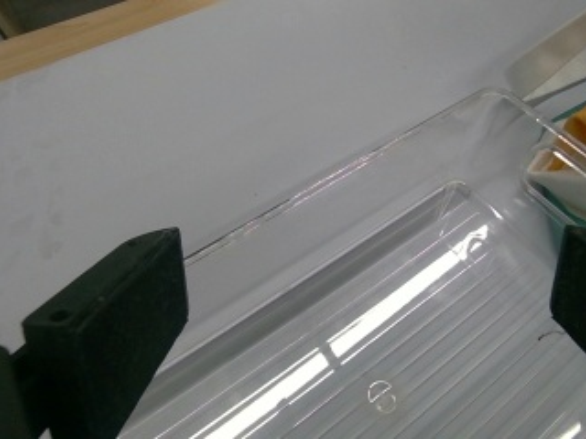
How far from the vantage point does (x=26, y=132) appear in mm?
307

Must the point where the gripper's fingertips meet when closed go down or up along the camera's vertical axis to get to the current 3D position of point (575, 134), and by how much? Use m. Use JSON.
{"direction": "up", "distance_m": 0.053}

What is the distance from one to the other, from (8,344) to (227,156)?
6.42 inches

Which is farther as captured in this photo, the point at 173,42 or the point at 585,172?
the point at 173,42

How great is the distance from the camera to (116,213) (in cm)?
26.2

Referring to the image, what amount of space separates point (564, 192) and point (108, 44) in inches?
14.65

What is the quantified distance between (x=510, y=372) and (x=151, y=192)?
23.5 cm

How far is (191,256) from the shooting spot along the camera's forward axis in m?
0.24

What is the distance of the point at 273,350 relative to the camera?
20.6 cm

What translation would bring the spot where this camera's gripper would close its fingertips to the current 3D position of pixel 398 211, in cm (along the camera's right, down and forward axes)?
(4.7, -1.3, 13.2)

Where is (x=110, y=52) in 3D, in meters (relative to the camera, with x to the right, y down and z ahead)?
(-0.155, -0.144, 0.353)

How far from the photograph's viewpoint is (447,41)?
0.33 meters

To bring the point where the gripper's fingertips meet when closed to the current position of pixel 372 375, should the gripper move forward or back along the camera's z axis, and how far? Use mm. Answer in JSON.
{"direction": "forward", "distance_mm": 82}

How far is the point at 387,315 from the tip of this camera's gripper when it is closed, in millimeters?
111

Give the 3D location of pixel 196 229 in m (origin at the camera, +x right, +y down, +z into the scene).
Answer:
(-0.058, 0.006, 0.250)

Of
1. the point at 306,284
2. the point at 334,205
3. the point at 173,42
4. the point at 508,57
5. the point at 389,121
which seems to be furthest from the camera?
the point at 173,42

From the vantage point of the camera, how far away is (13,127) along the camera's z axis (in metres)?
0.31

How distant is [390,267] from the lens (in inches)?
8.82

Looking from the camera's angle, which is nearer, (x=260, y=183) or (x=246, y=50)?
(x=260, y=183)

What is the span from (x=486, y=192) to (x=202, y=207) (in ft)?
0.60

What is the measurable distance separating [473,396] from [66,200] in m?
0.27

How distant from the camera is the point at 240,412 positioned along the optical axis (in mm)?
191

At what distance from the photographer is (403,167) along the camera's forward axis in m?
0.26

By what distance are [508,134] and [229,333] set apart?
0.23 m

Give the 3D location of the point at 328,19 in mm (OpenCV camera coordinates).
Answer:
(33, -183, 360)

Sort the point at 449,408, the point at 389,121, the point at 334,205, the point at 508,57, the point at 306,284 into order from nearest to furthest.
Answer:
the point at 449,408, the point at 306,284, the point at 334,205, the point at 389,121, the point at 508,57

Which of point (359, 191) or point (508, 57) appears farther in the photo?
point (508, 57)
